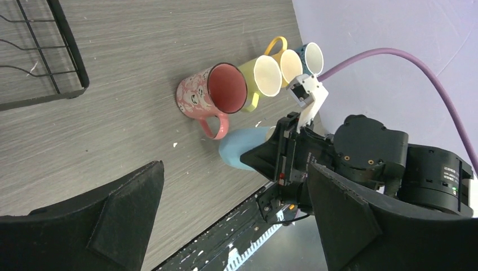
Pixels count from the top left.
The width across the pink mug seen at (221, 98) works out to 4.8 inches.
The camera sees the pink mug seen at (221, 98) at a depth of 18.9 inches.
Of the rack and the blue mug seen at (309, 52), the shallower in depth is the rack.
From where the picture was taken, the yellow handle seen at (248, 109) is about 18.9 inches away.
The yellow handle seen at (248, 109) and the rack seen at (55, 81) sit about 12.4 inches from each other.
